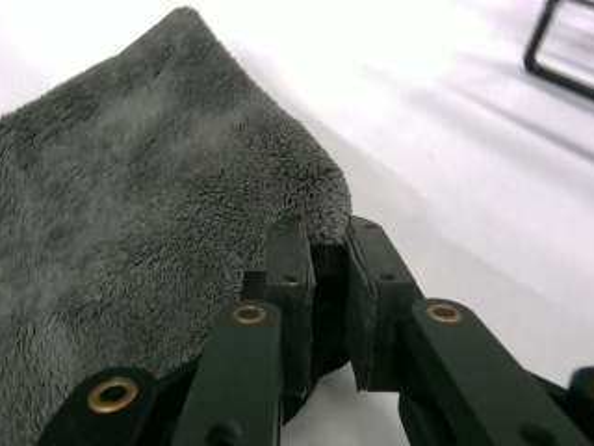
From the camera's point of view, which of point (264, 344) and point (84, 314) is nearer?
point (264, 344)

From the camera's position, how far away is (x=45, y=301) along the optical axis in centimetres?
13.0

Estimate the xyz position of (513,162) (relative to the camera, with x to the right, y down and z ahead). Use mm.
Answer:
(79, -22, 149)

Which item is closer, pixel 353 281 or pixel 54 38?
pixel 353 281

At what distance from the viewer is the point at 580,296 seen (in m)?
0.125

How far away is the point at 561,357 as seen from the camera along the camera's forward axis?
0.385 ft

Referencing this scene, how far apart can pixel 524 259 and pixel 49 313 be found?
0.504 feet

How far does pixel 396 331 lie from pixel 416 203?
3.11 inches

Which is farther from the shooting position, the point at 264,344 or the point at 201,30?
the point at 201,30

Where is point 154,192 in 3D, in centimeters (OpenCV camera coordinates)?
(-5.5, -1.2, 15.5)

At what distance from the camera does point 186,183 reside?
0.509 feet

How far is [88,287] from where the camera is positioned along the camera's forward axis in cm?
12.9

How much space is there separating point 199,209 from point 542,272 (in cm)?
11.5

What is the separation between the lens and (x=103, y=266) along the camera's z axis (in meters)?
0.134

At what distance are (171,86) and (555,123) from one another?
161mm

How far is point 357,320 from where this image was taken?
8.4 cm

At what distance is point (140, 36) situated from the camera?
211mm

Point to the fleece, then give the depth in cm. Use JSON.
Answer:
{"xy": [78, 242], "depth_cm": 14.6}
